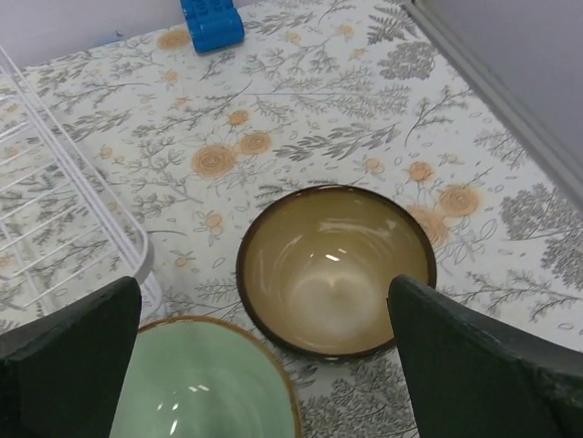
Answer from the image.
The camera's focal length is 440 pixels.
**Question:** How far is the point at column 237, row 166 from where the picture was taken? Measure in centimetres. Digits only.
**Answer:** 37.8

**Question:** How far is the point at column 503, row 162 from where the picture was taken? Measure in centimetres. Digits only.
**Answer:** 35.7

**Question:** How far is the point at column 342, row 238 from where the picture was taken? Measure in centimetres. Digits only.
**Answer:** 28.2

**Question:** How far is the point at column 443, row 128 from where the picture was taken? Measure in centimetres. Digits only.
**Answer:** 38.4

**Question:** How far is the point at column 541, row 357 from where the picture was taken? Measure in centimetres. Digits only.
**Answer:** 7.9

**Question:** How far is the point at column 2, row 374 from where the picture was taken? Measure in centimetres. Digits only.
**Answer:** 6.9

